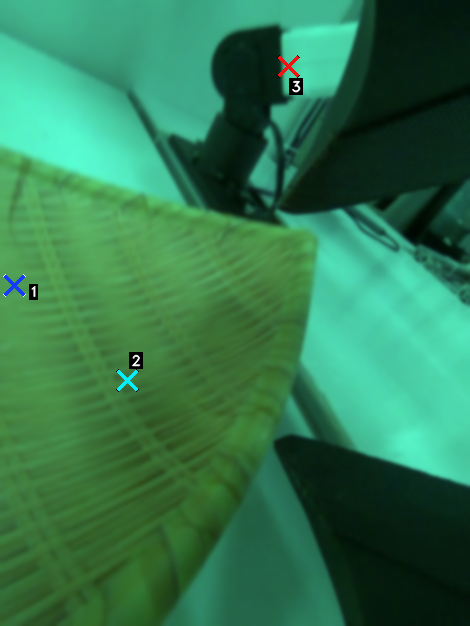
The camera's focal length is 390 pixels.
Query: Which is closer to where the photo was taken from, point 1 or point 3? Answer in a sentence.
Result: Between point 1 and point 3, the lens is nearest to point 1.
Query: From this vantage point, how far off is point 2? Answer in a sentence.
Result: The estimated depth of point 2 from the camera is 149 mm.
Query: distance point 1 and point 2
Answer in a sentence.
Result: The direct distance between point 1 and point 2 works out to 63 mm.
